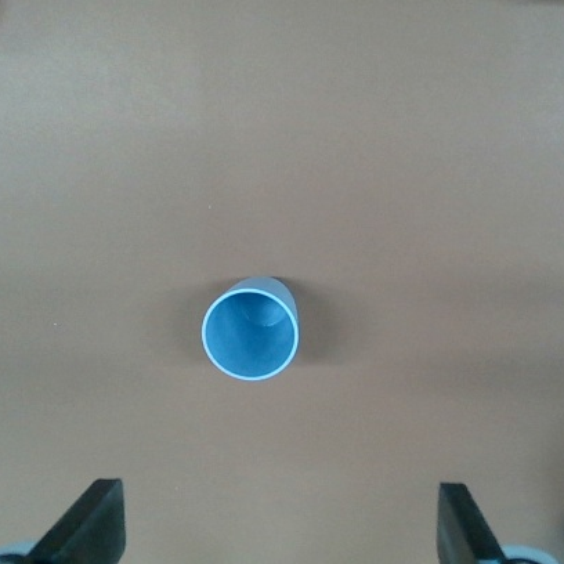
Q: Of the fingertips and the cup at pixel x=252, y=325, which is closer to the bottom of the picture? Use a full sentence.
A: The fingertips are nearer the bottom of the picture than the cup at pixel x=252, y=325.
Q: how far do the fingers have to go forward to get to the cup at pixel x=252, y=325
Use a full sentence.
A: The approach-axis offset between the TCP and the cup at pixel x=252, y=325 is 37.1 centimetres.
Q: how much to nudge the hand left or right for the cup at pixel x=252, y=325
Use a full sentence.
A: Taken left-right from the claw, the cup at pixel x=252, y=325 is located 5.4 centimetres left.
